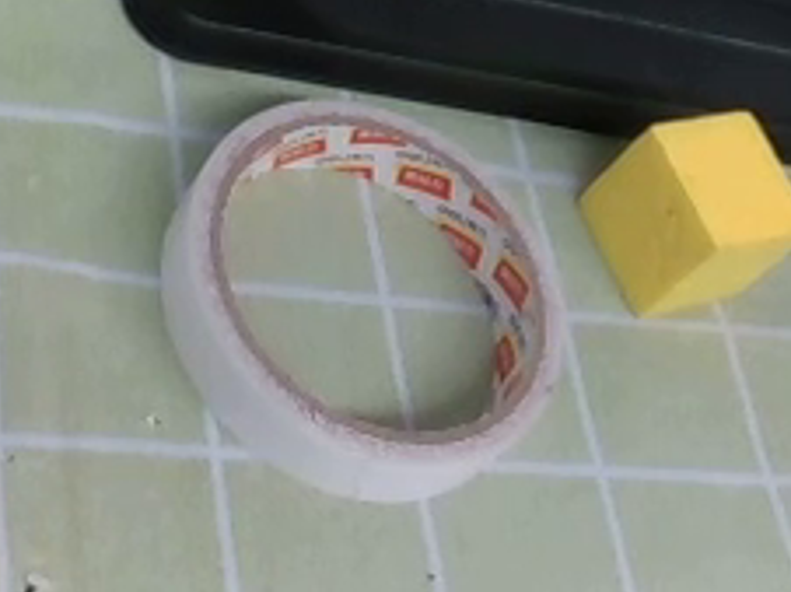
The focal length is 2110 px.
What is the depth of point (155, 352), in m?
0.464
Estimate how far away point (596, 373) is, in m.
0.515
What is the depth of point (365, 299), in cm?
49.6
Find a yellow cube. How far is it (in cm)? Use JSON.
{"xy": [691, 211], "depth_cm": 51.3}
